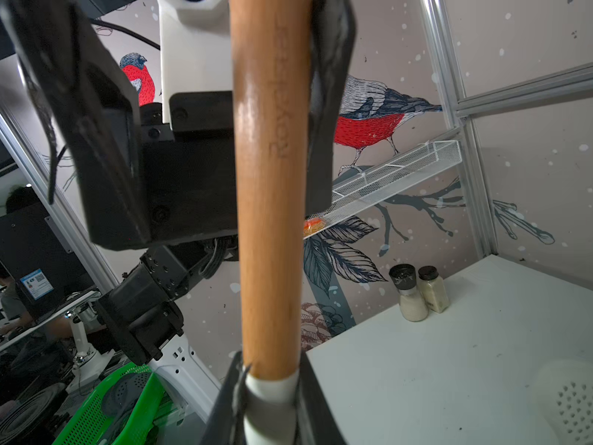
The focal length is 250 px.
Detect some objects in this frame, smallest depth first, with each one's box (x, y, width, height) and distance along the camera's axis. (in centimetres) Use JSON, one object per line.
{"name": "glass spice jar", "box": [418, 266, 32, 47], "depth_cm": 62.0}
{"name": "white wire shelf", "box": [305, 140, 156, 98], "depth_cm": 63.7}
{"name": "green plastic basket", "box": [53, 363, 111, 82], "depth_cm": 73.5}

